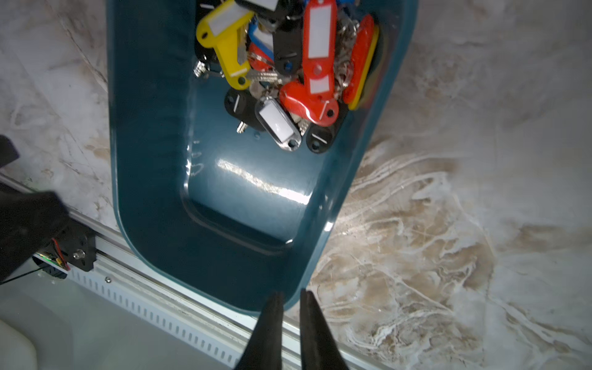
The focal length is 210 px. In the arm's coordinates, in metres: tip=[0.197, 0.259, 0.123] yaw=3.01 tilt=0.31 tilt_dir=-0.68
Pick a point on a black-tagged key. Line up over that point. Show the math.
Black-tagged key: at (239, 102)
Going straight down, the gripper lands at: (310, 245)
Offset right in the picture ≈ -0.076 m
Offset up in the picture ≈ 0.085 m
Picture right, in the arm's axes = (cos(yaw), sin(yaw)) = (cos(3.01), sin(3.01)) = (-0.991, 0.131)
Picture up, in the arm's axes = (-sin(yaw), cos(yaw)) = (-0.131, -0.991)
Move = offset right × picture right + offset up × picture up = -0.076 × (-0.991, 0.131) + 0.085 × (-0.131, -0.991) = (0.064, -0.094) m
New position = tip + move = (0.197, 0.259) + (0.064, -0.094) = (0.261, 0.165) m
Length of the move = √(0.064² + (-0.094)²) = 0.114 m
Already lined up (within 0.02 m)? 0.114 ≥ 0.02, so no
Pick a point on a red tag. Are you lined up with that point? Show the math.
Red tag: at (315, 60)
Going straight down, the gripper lands at: (310, 245)
Offset right in the picture ≈ -0.008 m, ignoring height (the point only appears right of the landing spot because of the viewpoint)
Offset up in the picture ≈ 0.109 m
Picture right, in the arm's axes = (cos(yaw), sin(yaw)) = (cos(3.01), sin(3.01)) = (-0.991, 0.131)
Picture up, in the arm's axes = (-sin(yaw), cos(yaw)) = (-0.131, -0.991)
Move = offset right × picture right + offset up × picture up = -0.008 × (-0.991, 0.131) + 0.109 × (-0.131, -0.991) = (-0.006, -0.109) m
New position = tip + move = (0.197, 0.259) + (-0.006, -0.109) = (0.191, 0.150) m
Length of the move = √((-0.006)² + (-0.109)²) = 0.109 m
Lined up (within 0.02 m)? 0.109 ≥ 0.02, so no
